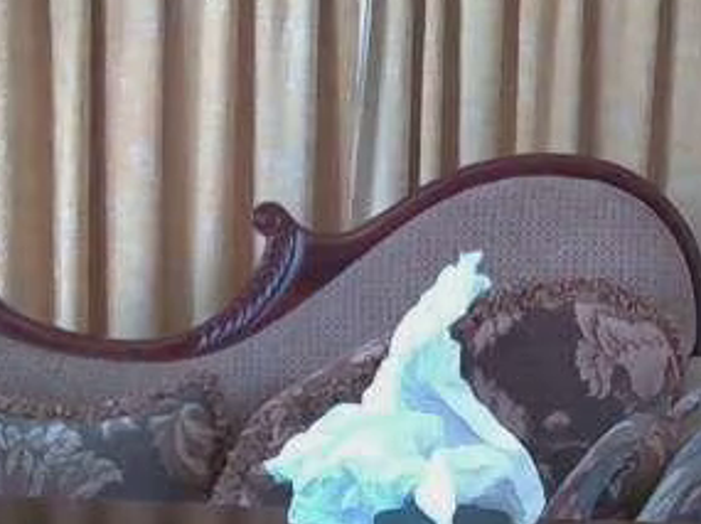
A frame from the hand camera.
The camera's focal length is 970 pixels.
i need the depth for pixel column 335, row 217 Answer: 228 centimetres.
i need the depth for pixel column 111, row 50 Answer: 228 centimetres.
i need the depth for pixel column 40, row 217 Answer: 233 centimetres.
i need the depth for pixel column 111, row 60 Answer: 228 centimetres.
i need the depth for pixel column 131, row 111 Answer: 227 centimetres.
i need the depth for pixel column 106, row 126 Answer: 229 centimetres.
